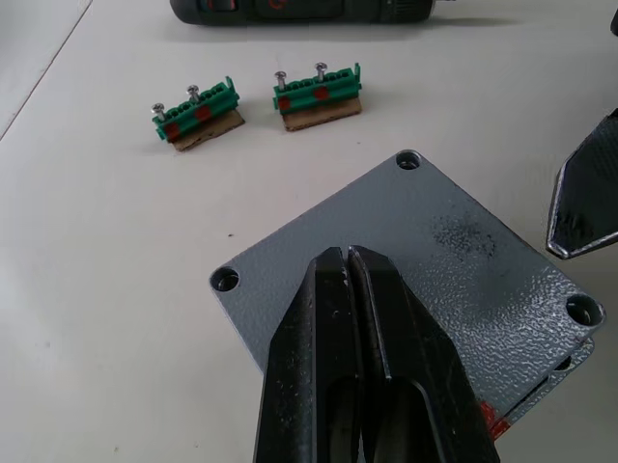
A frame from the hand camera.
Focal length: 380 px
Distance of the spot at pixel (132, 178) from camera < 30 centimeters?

Yep.

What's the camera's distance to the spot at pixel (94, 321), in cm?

It's 16.4 centimeters away.

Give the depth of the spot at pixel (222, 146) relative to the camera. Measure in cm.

I'd estimate 21.1 centimeters.

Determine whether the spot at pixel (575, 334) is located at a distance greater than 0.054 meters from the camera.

Yep.

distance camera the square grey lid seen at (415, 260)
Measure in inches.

Close to 4.2 inches.

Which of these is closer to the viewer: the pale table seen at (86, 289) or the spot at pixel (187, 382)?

The spot at pixel (187, 382) sits closer.

